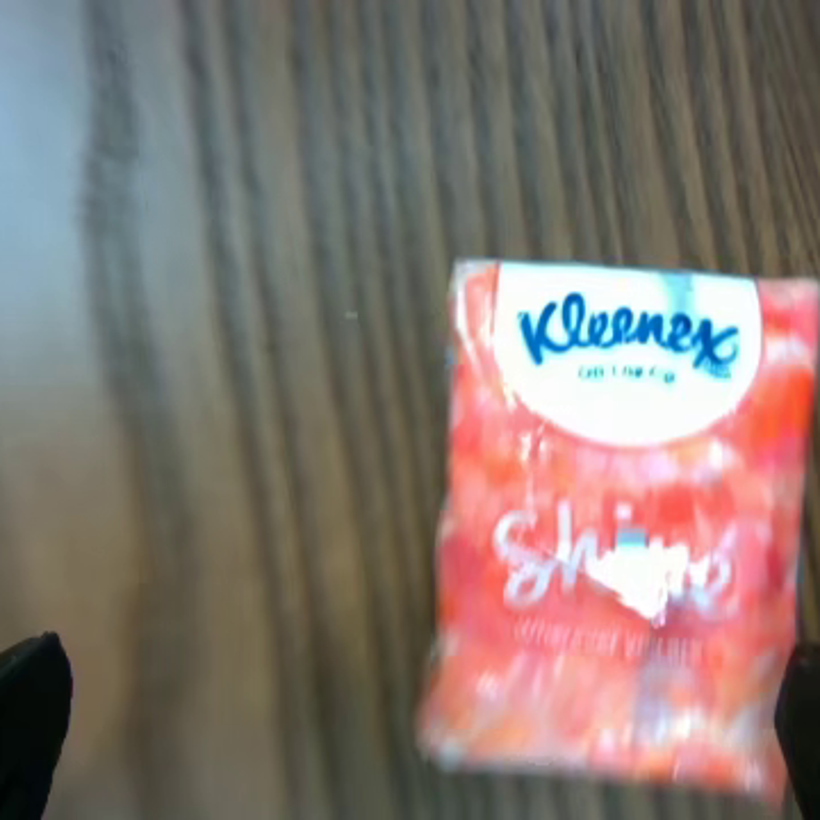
Determine the lateral and vertical displacement of the end effector required to align it with the bag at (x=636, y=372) in the tool frame. [meters] Reply in plain English. Before approaching the bag, the arm must first move 0.030 m right and 0.032 m up.
How far must the end effector move forward until its tips are level with the bag? [meters] Reply in plain English. The axial distance from the jaws to the bag is 0.025 m.
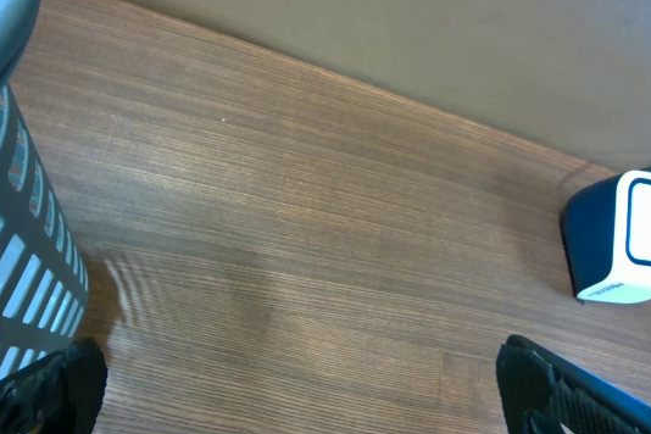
How far must the end effector move forward until its tips are level with the grey slatted basket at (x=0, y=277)? [meters] Reply in plain English. The axial distance from the jaws to the grey slatted basket is 0.048 m.
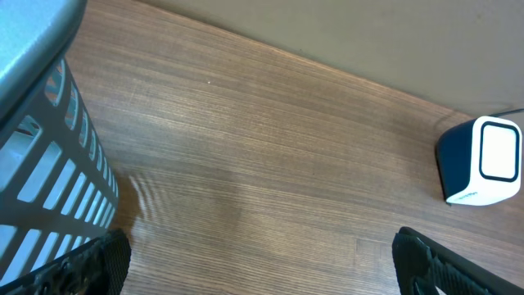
How far must the end effector move forward until its tips are level with the grey slatted basket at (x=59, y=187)? [meters] Reply in plain English. The axial distance from the jaws to the grey slatted basket is 0.046 m.
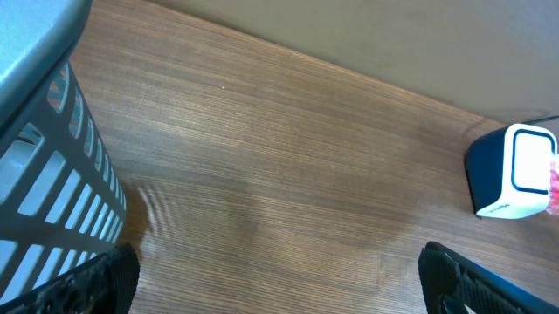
How far must the end effector move forward until its tips are level with the grey slatted basket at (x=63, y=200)? [meters] Reply in plain English. The axial distance from the jaws to the grey slatted basket is 0.047 m.
